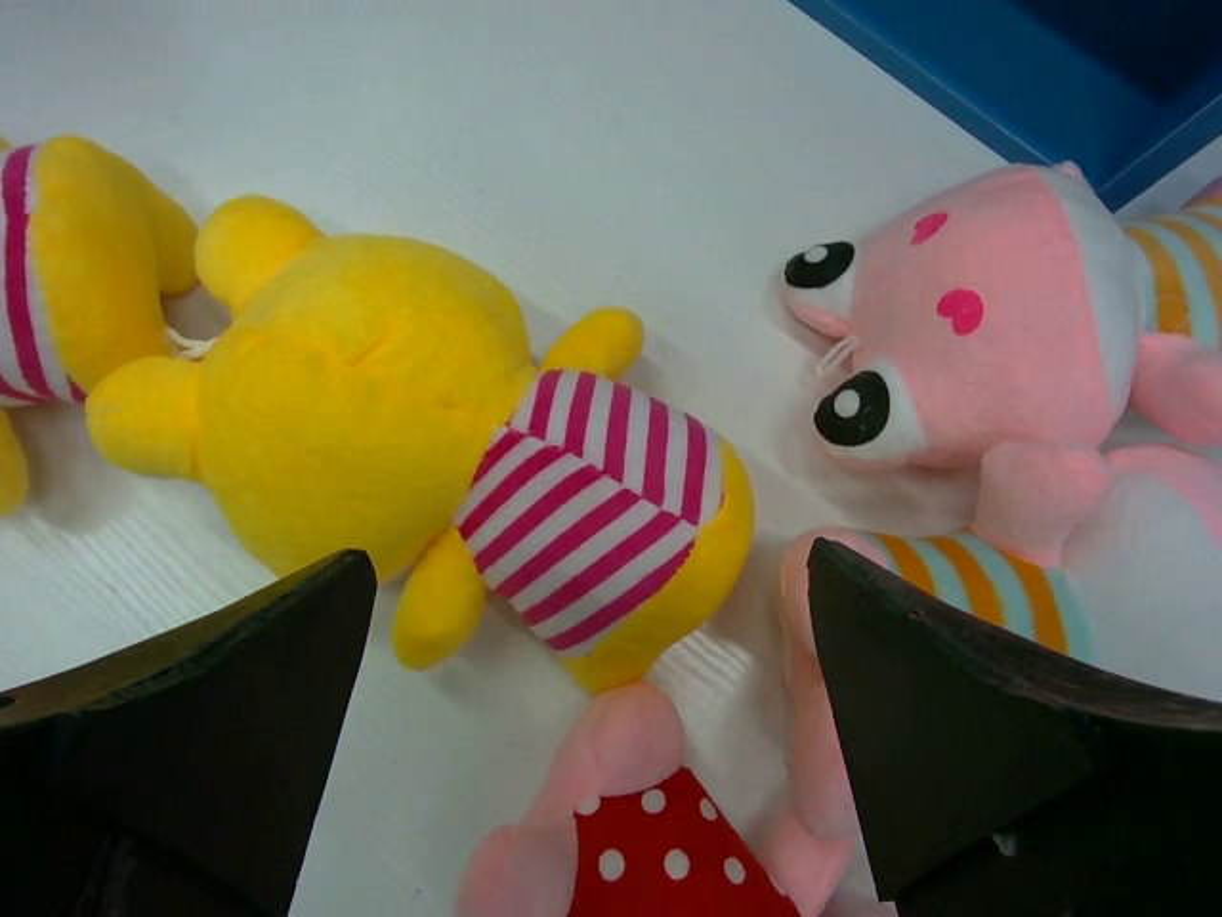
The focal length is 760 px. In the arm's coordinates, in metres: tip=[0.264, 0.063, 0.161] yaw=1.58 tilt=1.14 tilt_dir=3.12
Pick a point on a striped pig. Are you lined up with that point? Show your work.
Striped pig: pixel (1003, 314)
Going straight down, the gripper lands at: (578, 595)
Gap right in the picture: about 0.131 m
Gap up in the picture: about 0.085 m
Picture right, in the arm's axes = (cos(yaw), sin(yaw)) = (cos(1.58), sin(1.58)) = (-0.009, 1.000)
Picture up, in the arm's axes = (-sin(yaw), cos(yaw)) = (-1.000, -0.009)
Move = gap right * picture right + gap up * picture up = 0.131 * (-0.009, 1.000) + 0.085 * (-1.000, -0.009) = (-0.086, 0.130) m
Goal = tip + move = (0.264, 0.063) + (-0.086, 0.130) = (0.178, 0.193) m
Distance to move = sqrt((-0.086)^2 + 0.130^2) = 0.156 m
Lined up (within 0.02 m)? 0.156 >= 0.02, so no
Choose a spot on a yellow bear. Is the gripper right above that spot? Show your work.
Yellow bear: pixel (371, 409)
Going straight down, the gripper lands at: (578, 595)
Gap right in the picture: about -0.059 m
Gap up in the picture: about 0.051 m
Picture right, in the arm's axes = (cos(yaw), sin(yaw)) = (cos(1.58), sin(1.58)) = (-0.009, 1.000)
Picture up, in the arm's axes = (-sin(yaw), cos(yaw)) = (-1.000, -0.009)
Move = gap right * picture right + gap up * picture up = -0.059 * (-0.009, 1.000) + 0.051 * (-1.000, -0.009) = (-0.050, -0.059) m
Goal = tip + move = (0.264, 0.063) + (-0.050, -0.059) = (0.214, 0.004) m
Distance to move = sqrt((-0.050)^2 + (-0.059)^2) = 0.077 m
Lined up (within 0.02 m)? 0.077 >= 0.02, so no
